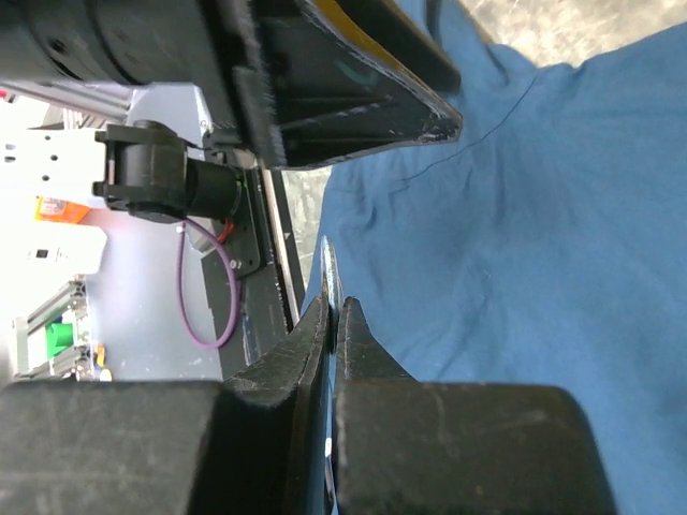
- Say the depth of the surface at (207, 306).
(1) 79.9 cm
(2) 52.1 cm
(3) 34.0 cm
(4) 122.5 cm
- (2) 52.1 cm
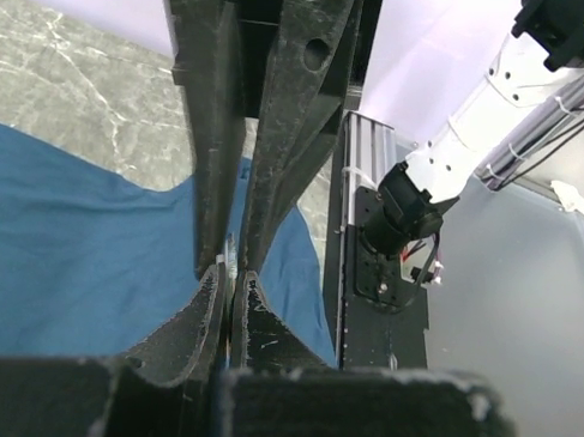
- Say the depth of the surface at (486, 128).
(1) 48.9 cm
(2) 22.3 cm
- (1) 48.9 cm
